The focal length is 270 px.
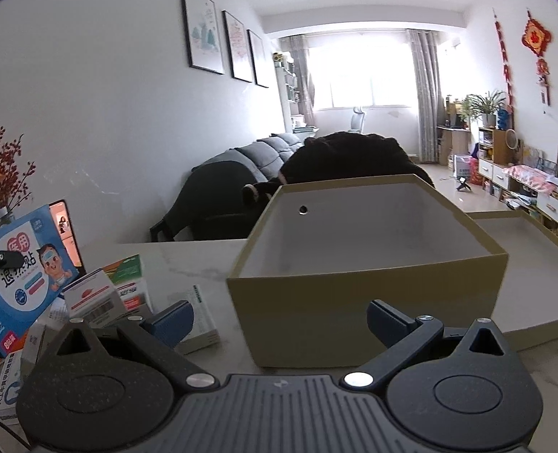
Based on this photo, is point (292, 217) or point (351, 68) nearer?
point (292, 217)

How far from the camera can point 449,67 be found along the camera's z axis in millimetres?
3102

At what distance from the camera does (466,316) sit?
0.595ft

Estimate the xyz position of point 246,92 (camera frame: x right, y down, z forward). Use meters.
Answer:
(-0.295, -1.238, 2.257)

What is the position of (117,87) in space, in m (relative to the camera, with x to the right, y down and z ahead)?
(-0.644, -0.565, 0.834)

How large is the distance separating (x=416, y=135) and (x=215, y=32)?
138.84 inches

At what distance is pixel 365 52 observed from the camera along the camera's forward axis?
350.6cm

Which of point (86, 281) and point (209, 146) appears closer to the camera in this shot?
point (86, 281)

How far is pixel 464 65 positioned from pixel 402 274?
165.46 inches

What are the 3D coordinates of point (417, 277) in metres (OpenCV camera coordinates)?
(0.100, 0.036, 0.174)

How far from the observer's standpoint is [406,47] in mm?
3298

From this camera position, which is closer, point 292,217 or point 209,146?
point 292,217

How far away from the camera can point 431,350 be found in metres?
0.071

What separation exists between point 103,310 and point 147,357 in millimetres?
194

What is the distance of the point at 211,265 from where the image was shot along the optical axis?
1.539 ft

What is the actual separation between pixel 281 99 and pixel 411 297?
3.720 m

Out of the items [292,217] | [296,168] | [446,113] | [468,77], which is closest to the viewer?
[292,217]

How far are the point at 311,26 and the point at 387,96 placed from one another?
65.84 inches

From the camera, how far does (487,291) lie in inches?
6.66

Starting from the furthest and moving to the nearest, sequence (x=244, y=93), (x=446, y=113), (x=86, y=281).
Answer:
(x=446, y=113)
(x=244, y=93)
(x=86, y=281)

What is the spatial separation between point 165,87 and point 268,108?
1932 millimetres

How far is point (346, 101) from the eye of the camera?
12.912 feet

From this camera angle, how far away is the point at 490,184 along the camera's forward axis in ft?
7.662
